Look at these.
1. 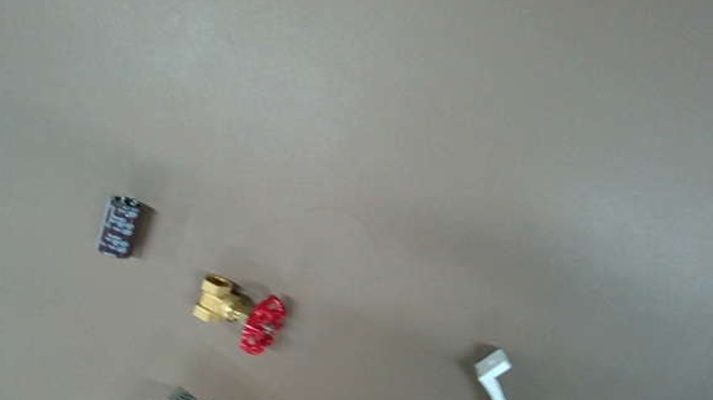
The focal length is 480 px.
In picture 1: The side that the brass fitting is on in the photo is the left.
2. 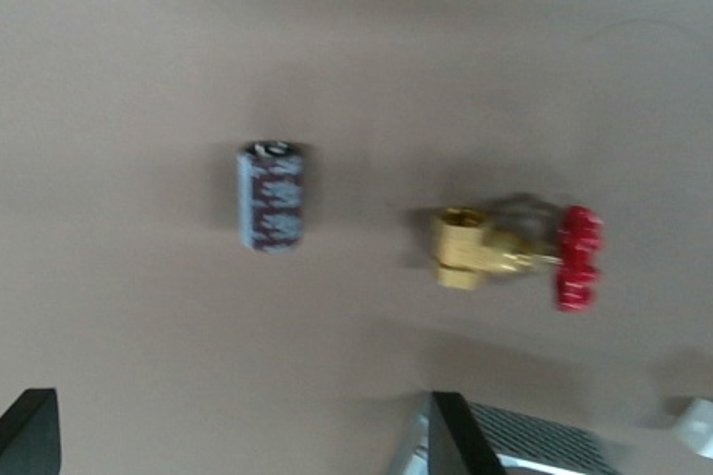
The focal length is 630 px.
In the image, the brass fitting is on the right.
